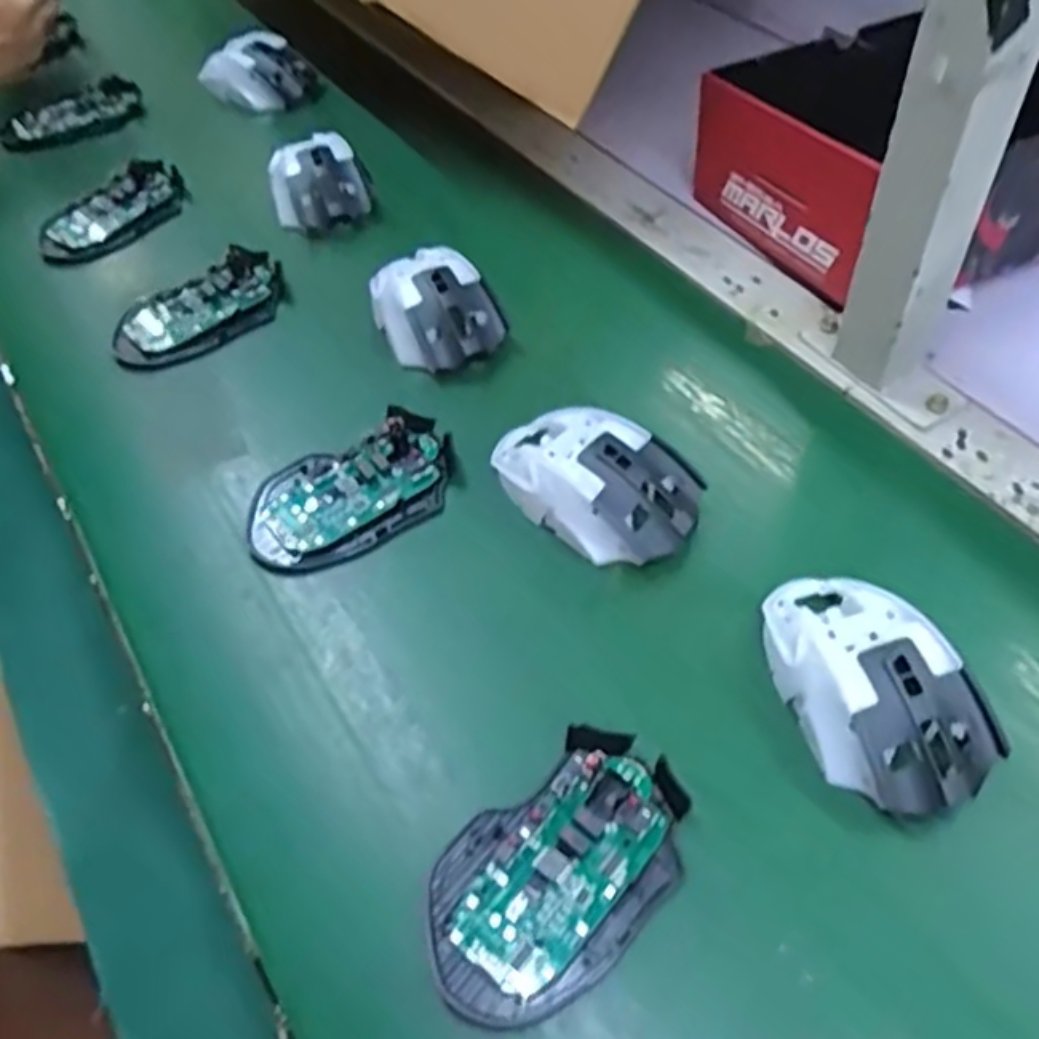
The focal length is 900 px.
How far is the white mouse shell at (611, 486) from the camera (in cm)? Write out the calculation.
Opposite edges: (510, 430), (683, 548)
Physical size ≈ 10.7 cm
Size in pixels = √((683 - 510)² + (548 - 430)²) = 209 px
Depth = focal length × physical size / size in pixels = 900 × 10.7 / 209 = 46.1 cm
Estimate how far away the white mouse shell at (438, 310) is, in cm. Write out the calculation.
Opposite edges: (400, 257), (457, 371)
Physical size ≈ 7.9 cm
Size in pixels = √((457 - 400)² + (371 - 257)²) = 127 px
Depth = focal length × physical size / size in pixels = 900 × 7.9 / 127 = 56.0 cm
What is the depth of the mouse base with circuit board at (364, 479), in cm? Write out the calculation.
Opposite edges: (249, 552), (450, 436)
Physical size ≈ 12.3 cm
Size in pixels = √((450 - 249)² + (552 - 436)²) = 232 px
Depth = focal length × physical size / size in pixels = 900 × 12.3 / 232 = 47.7 cm
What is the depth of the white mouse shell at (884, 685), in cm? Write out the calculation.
Opposite edges: (812, 578), (944, 815)
Physical size ≈ 11.5 cm
Size in pixels = √((944 - 812)² + (815 - 578)²) = 271 px
Depth = focal length × physical size / size in pixels = 900 × 11.5 / 271 = 38.2 cm
